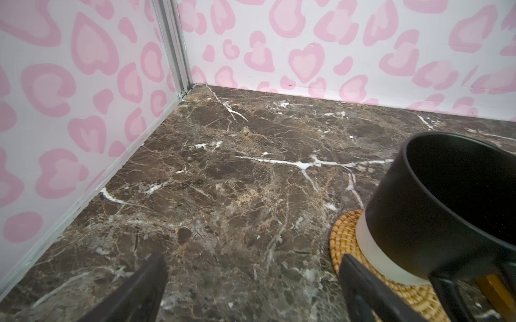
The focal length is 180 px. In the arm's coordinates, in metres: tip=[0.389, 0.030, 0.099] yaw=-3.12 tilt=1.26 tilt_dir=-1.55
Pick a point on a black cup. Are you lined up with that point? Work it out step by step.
Black cup: pixel (441, 212)
Spot straight below the gripper: (248, 302)
Gap right in the image ≈ 0.105 m
Gap up in the image ≈ 0.020 m
Image right, in the arm's axes = (cos(yaw), sin(yaw)) = (cos(-3.12), sin(-3.12)) = (-1.000, -0.022)
Image up, in the arm's axes = (-sin(yaw), cos(yaw)) = (0.022, -1.000)
Move = gap right * image right + gap up * image up = 0.105 * (-1.000, -0.022) + 0.020 * (0.022, -1.000) = (-0.105, -0.022) m
Goal = tip + move = (0.389, 0.030) + (-0.105, -0.022) = (0.284, 0.008) m
Distance to move = sqrt((-0.105)^2 + (-0.022)^2) = 0.107 m
Lined up (within 0.02 m)? 0.107 >= 0.02, so no
